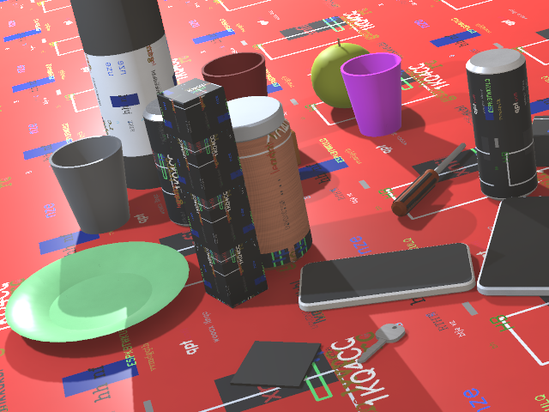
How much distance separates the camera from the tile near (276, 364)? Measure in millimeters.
924
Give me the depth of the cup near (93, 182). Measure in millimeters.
1163
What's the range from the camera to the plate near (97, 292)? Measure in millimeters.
1080
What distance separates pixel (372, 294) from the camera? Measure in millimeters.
977
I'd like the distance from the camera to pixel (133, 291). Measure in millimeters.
1069
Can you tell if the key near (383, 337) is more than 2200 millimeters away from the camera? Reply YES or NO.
NO
